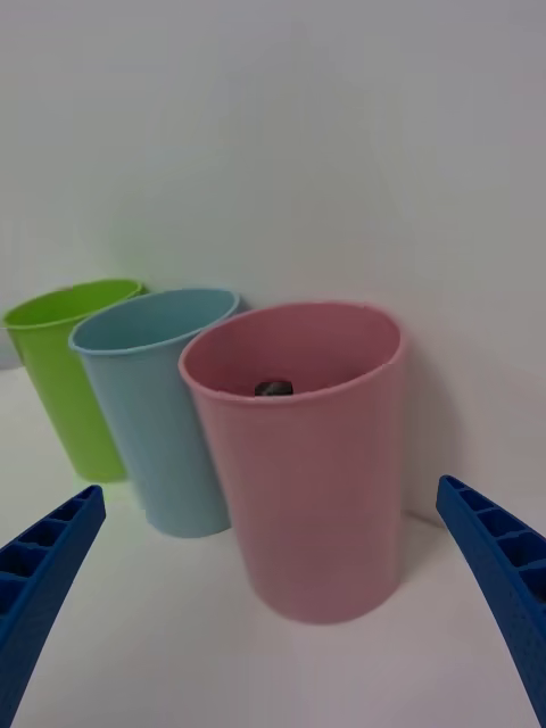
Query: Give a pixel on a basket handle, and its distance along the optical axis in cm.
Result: I don't see a basket handle.
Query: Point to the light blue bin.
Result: (x=159, y=410)
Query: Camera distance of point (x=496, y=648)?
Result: 31.7cm
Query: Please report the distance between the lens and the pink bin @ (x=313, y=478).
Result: 29.0cm
